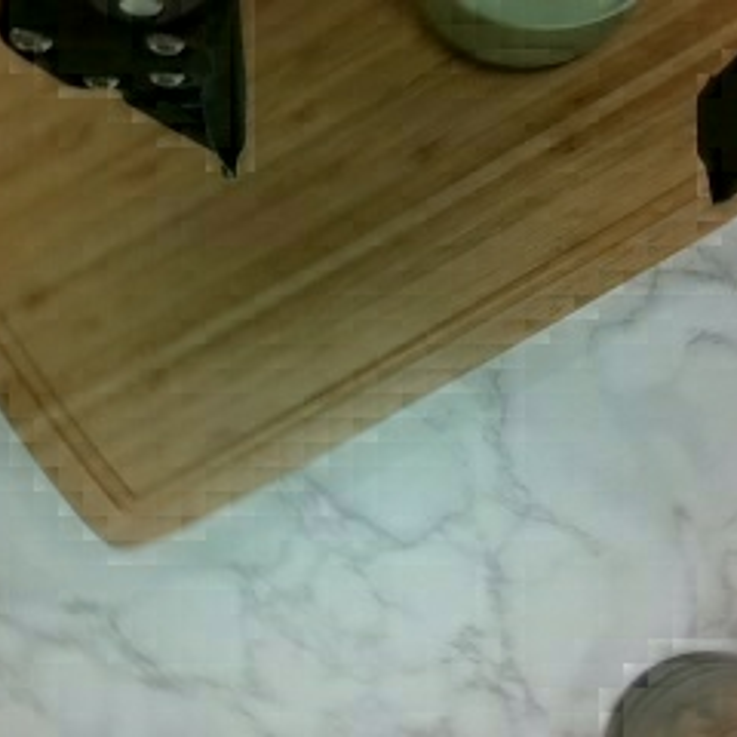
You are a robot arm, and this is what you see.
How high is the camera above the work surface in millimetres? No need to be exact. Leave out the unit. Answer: 436
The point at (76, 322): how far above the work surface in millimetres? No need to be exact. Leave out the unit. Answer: 15
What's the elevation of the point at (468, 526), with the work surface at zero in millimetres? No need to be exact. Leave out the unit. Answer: 0
